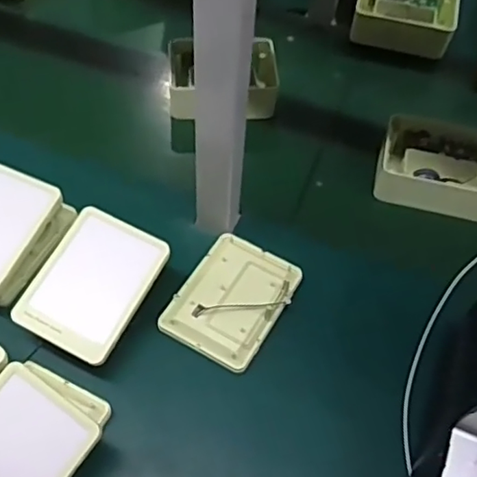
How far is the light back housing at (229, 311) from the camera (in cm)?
55.5
